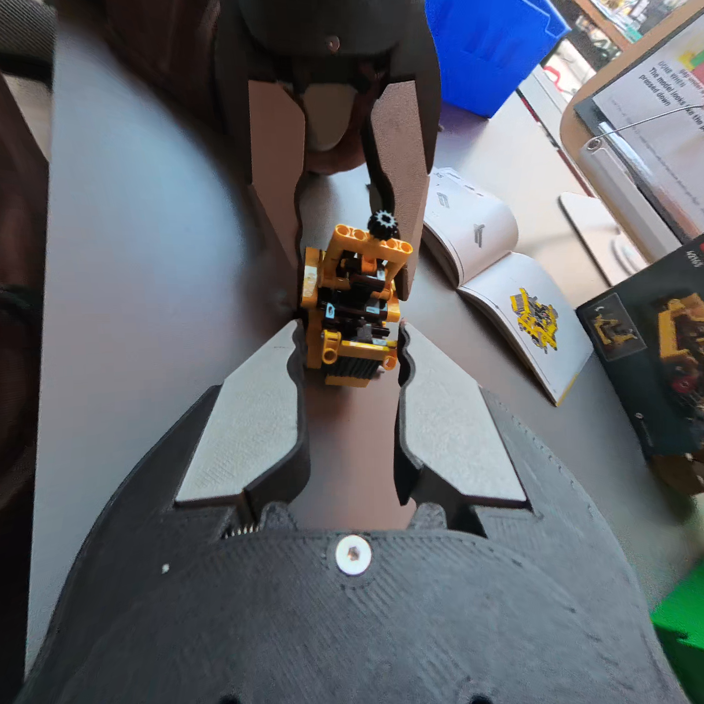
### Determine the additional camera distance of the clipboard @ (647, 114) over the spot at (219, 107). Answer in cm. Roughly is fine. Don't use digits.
six centimetres

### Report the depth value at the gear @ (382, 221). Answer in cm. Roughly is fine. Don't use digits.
thirteen centimetres

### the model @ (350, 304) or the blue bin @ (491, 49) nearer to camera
the model

